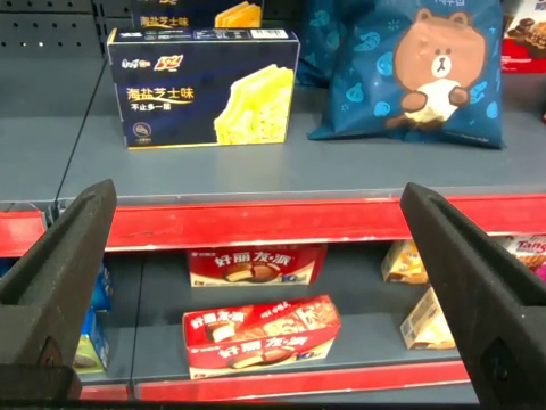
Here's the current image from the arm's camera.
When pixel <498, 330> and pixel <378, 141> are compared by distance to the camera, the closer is pixel <498, 330>.
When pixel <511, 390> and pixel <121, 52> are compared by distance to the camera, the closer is pixel <511, 390>.
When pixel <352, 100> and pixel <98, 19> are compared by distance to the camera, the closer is pixel <352, 100>.
